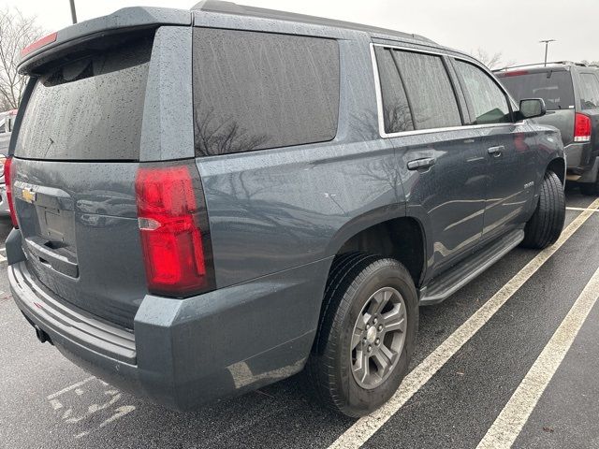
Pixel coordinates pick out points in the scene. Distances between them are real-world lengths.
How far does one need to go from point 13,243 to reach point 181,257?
5.57ft

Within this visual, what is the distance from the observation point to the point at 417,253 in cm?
272

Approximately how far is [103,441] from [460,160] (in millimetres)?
2528

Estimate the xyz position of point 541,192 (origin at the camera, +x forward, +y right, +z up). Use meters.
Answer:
(4.54, 2.34, 0.31)

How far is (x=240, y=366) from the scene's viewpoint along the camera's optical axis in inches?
71.4

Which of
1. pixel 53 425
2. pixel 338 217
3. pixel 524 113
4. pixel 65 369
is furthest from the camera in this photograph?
pixel 524 113

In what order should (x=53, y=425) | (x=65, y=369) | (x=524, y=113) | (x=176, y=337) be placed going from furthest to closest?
(x=524, y=113) → (x=65, y=369) → (x=53, y=425) → (x=176, y=337)

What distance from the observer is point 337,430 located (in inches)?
91.0

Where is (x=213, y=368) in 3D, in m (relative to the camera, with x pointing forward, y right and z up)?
(1.73, -0.32, -0.53)

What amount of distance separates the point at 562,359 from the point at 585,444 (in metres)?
0.79

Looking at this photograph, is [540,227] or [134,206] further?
[540,227]

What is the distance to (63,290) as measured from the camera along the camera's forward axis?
221 cm

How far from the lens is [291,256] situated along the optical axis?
73.6 inches

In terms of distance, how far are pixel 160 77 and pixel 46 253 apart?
116cm

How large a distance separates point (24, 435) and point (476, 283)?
11.4 feet

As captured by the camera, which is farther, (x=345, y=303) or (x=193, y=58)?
(x=345, y=303)

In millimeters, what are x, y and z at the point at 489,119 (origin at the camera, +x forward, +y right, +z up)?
(3539, 1438, 795)

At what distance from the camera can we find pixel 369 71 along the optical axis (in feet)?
7.89

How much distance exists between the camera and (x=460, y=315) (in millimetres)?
3510

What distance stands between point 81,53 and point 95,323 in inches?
45.3

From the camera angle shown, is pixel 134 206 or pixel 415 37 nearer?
pixel 134 206

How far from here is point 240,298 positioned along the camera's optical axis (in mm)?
1736

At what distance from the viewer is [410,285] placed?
2.53 meters
